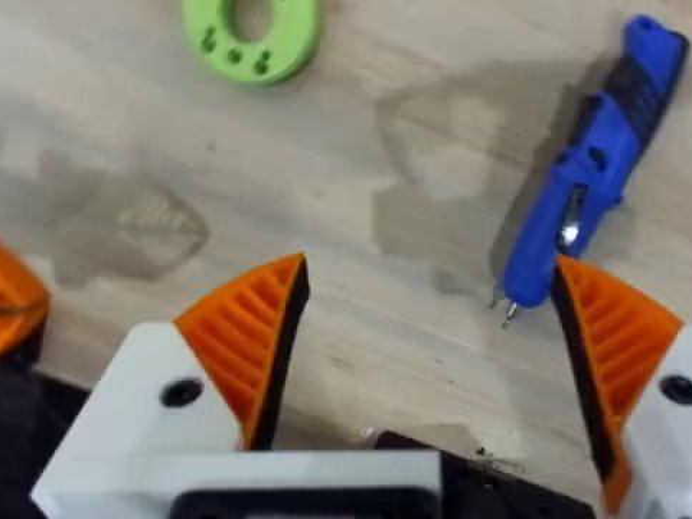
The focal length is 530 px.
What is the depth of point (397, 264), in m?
0.406
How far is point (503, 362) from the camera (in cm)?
42.4
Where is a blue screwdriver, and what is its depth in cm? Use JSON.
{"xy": [622, 113], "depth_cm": 32.9}
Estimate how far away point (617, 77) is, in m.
0.329
